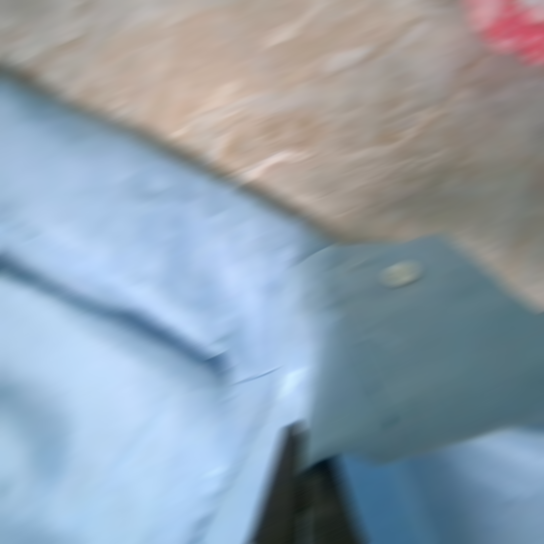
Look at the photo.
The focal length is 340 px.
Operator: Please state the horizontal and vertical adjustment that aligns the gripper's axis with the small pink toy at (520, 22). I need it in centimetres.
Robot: Go 13.2 centimetres right and 10.6 centimetres up.
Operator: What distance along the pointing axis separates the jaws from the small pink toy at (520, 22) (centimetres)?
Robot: About 17.4 centimetres.
